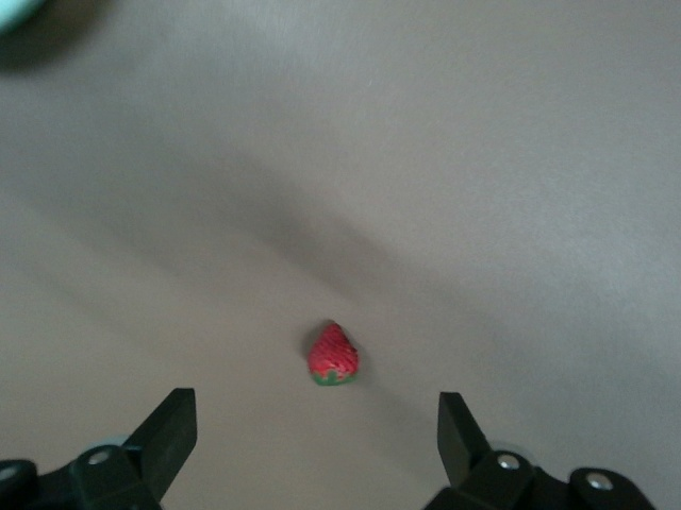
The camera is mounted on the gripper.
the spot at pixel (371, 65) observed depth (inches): 9
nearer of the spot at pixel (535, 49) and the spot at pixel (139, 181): spot at pixel (535, 49)
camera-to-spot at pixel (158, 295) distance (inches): 11
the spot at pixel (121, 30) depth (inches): 9
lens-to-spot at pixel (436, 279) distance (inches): 10
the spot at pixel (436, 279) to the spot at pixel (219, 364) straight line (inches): 6
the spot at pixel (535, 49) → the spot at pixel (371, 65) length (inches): 3
